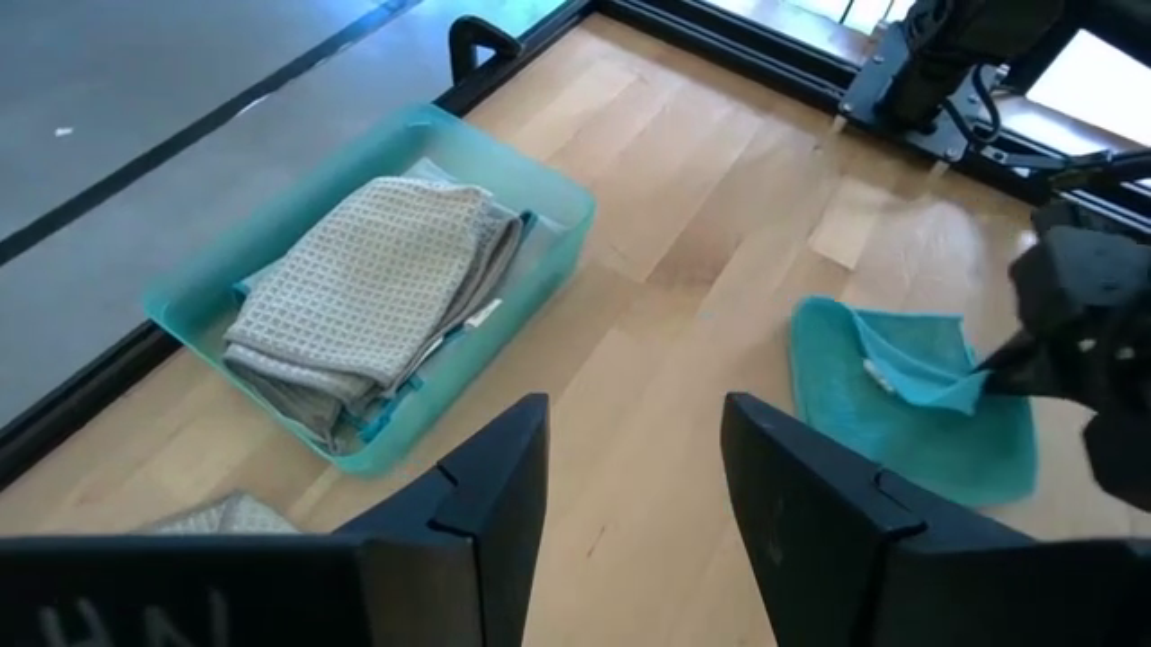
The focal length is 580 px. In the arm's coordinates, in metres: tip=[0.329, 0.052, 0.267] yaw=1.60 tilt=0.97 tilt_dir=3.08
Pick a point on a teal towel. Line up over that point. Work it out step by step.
Teal towel: at (885, 378)
Going straight down, the gripper lands at: (541, 638)
Error right in the picture ≈ 0.253 m
Error up in the picture ≈ 0.177 m
Picture right, in the arm's axes = (cos(yaw), sin(yaw)) = (cos(1.60), sin(1.60)) = (-0.029, 1.000)
Picture up, in the arm's axes = (-sin(yaw), cos(yaw)) = (-1.000, -0.029)
Move = error right × picture right + error up × picture up = 0.253 × (-0.029, 1.000) + 0.177 × (-1.000, -0.029) = (-0.184, 0.248) m
Goal = tip + move = (0.329, 0.052) + (-0.184, 0.248) = (0.145, 0.300) m
Distance to move = √((-0.184)² + 0.248²) = 0.309 m
Lined up already (within 0.02 m)? 0.309 ≥ 0.02, so no
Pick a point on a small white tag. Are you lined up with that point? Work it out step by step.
Small white tag: at (481, 315)
Going straight down, the gripper lands at: (541, 638)
Error right in the picture ≈ -0.050 m
Error up in the picture ≈ 0.175 m
Picture right, in the arm's axes = (cos(yaw), sin(yaw)) = (cos(1.60), sin(1.60)) = (-0.029, 1.000)
Picture up, in the arm's axes = (-sin(yaw), cos(yaw)) = (-1.000, -0.029)
Move = error right × picture right + error up × picture up = -0.050 × (-0.029, 1.000) + 0.175 × (-1.000, -0.029) = (-0.174, -0.055) m
Goal = tip + move = (0.329, 0.052) + (-0.174, -0.055) = (0.155, -0.003) m
Distance to move = √((-0.174)² + (-0.055)²) = 0.182 m
Lined up (within 0.02 m)? 0.182 ≥ 0.02, so no
